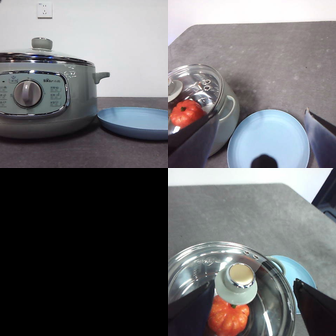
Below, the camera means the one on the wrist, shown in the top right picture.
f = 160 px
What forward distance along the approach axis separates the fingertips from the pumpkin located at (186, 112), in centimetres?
Roughly 23.4 centimetres ahead of the tips.
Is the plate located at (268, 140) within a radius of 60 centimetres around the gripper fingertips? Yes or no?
Yes
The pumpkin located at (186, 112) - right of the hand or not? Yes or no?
No
